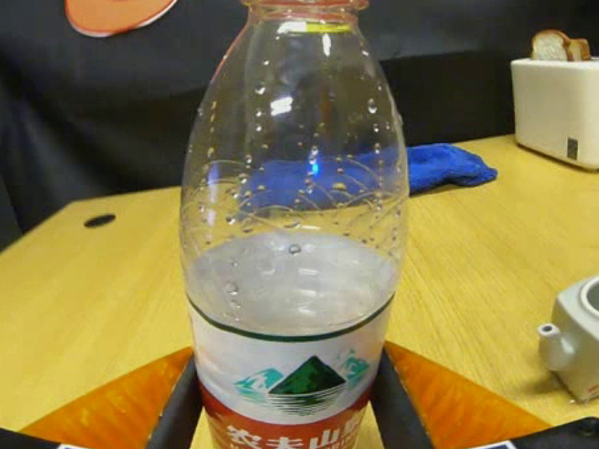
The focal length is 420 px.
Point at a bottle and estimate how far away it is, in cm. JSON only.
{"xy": [292, 189], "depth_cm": 9.0}
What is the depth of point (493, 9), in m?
0.58
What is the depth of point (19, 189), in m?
0.77
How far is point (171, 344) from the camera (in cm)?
27.3
